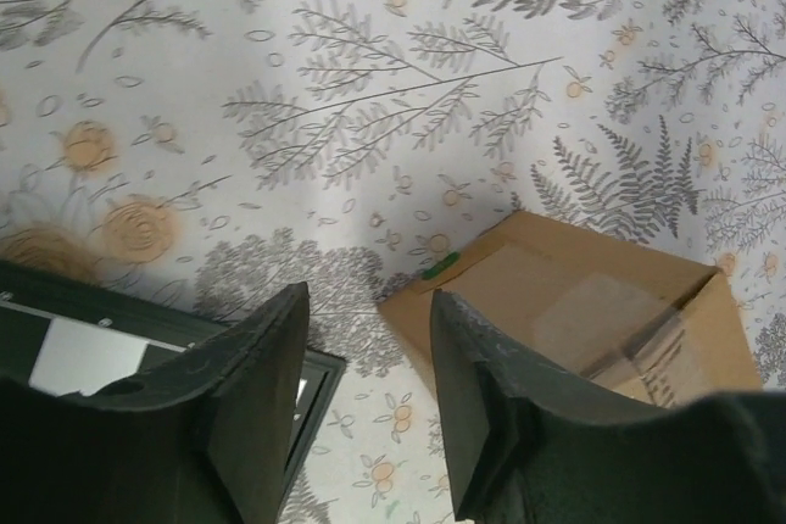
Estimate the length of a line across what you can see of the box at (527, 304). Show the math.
Actual size ≈ 14.5 cm
Opposite edges: (389, 297), (738, 317)
Size in the image = √((738 - 389)² + (317 - 297)²) = 350 px
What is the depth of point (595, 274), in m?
0.20
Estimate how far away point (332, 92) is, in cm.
23.5
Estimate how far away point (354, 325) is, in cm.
26.5
